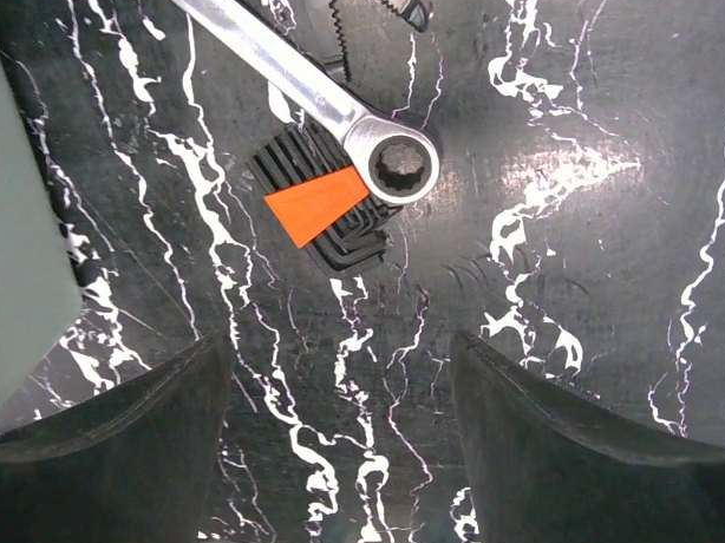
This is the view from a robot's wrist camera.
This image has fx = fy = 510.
> hand lined up w/ the wrench near (367, 132) to within 3cm? Format: JSON
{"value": true}
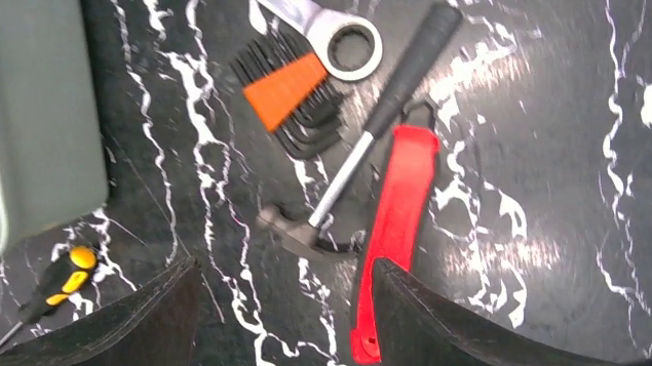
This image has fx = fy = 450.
> hand lined up w/ the silver wrench near (323, 25) to within 1cm? Format: JSON
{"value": false}
